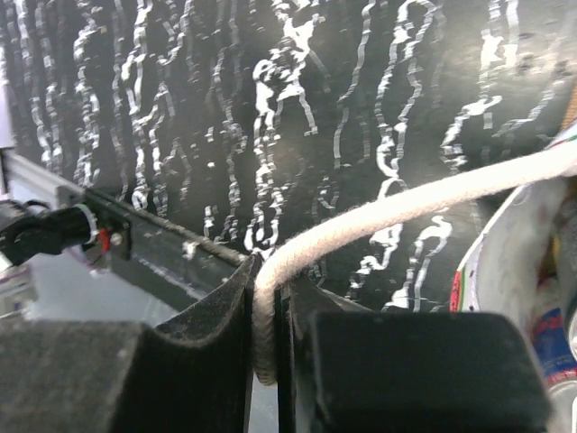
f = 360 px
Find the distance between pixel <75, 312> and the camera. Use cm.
71.8 cm
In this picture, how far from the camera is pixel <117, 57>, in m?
0.453 m
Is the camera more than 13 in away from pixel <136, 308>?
yes
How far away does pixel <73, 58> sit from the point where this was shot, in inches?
19.8 in
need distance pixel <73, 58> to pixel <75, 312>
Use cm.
48.9 cm
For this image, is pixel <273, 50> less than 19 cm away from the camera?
no
